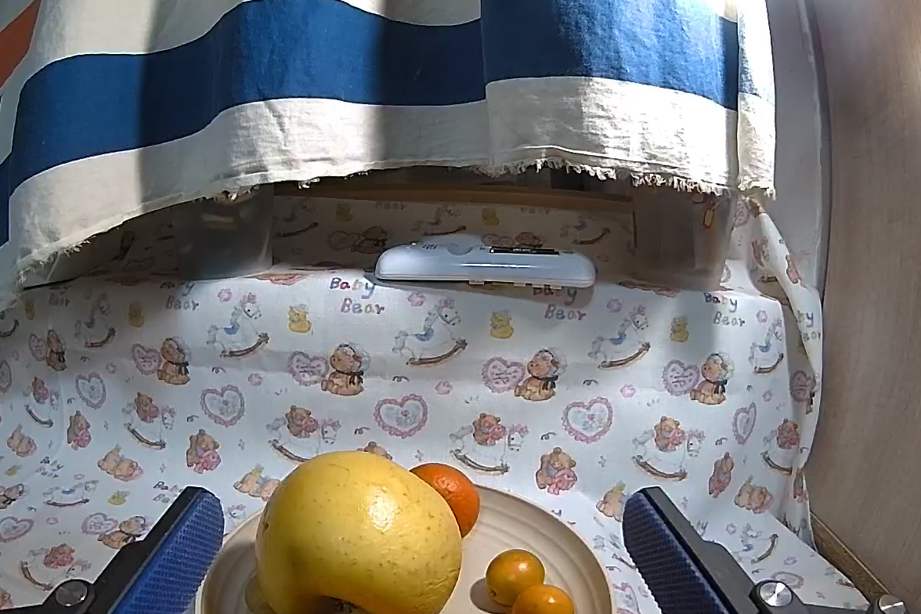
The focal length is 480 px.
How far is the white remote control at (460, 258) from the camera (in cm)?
30.3
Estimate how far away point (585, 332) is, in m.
0.308
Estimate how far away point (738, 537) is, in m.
0.294
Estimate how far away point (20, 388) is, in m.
0.333
